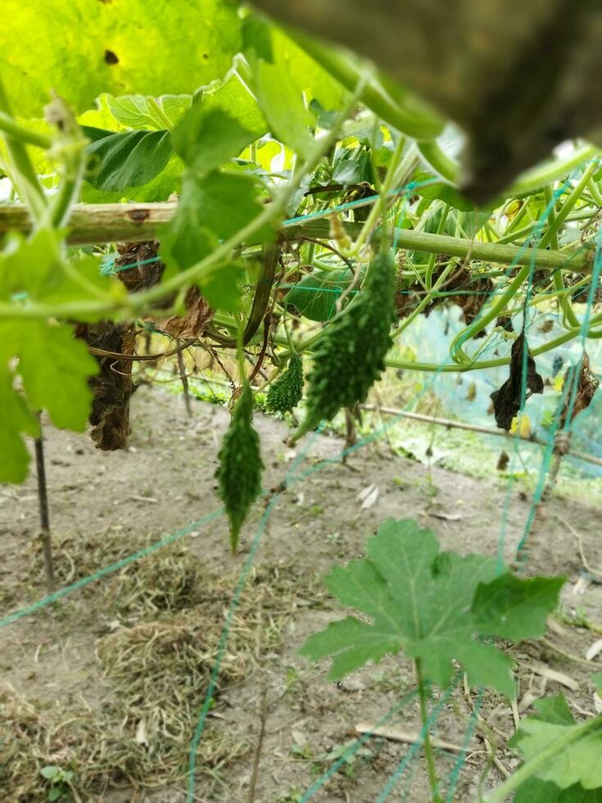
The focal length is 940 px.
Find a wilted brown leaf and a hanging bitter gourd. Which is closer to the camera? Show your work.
Wilted brown leaf: at (515, 384), depth ≈ 108.7 cm
Hanging bitter gourd: at (352, 348), depth ≈ 63.1 cm
Depths: 63.1 < 108.7
Closer to the camera: hanging bitter gourd
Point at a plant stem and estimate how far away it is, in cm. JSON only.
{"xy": [255, 224], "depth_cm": 56.3}
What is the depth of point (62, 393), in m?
0.614
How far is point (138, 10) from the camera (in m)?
0.690
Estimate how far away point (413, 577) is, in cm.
90.3
